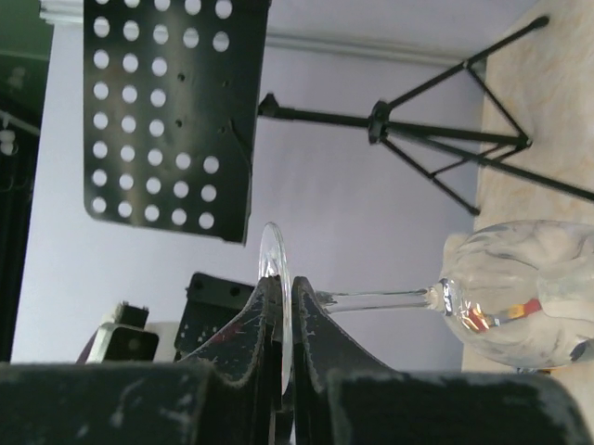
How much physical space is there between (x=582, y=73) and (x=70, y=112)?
0.926m

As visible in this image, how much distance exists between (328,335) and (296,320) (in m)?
0.013

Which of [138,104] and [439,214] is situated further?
[439,214]

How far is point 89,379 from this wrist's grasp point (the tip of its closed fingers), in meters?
0.117

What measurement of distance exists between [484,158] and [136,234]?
0.678 metres

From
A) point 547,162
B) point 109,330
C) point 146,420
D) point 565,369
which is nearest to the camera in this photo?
point 146,420

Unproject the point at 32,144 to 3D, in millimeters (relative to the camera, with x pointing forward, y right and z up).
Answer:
(2366, -1567, 465)

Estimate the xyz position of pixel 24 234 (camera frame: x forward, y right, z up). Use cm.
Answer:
(250.7, -171.5, -7.3)

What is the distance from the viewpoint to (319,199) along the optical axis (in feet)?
2.833

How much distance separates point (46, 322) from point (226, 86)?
0.648 m

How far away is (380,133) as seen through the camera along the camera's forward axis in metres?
0.595

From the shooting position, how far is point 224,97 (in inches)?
22.27

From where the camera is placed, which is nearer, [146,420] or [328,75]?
[146,420]

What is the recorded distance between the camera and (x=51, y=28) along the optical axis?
0.861 meters

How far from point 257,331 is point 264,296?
0.025 metres

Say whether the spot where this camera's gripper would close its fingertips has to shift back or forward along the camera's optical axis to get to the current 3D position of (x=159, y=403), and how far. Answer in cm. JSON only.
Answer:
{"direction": "back", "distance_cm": 11.7}

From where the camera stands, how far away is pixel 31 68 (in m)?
1.500

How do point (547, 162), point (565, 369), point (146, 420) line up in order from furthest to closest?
point (547, 162) → point (565, 369) → point (146, 420)

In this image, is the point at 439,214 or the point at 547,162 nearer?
the point at 547,162

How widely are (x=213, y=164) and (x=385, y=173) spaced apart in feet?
1.381

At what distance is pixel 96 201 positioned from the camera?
0.620 m

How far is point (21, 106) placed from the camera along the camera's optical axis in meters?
1.978

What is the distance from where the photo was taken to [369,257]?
0.865 m

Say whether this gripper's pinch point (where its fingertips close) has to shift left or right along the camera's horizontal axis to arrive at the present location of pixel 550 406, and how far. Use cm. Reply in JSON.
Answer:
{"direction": "right", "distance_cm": 2.4}

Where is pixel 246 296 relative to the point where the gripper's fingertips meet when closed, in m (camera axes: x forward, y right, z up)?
(0.150, -0.034, -0.033)

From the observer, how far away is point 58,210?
843mm

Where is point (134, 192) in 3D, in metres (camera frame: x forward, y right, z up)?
(0.611, -0.248, 0.046)
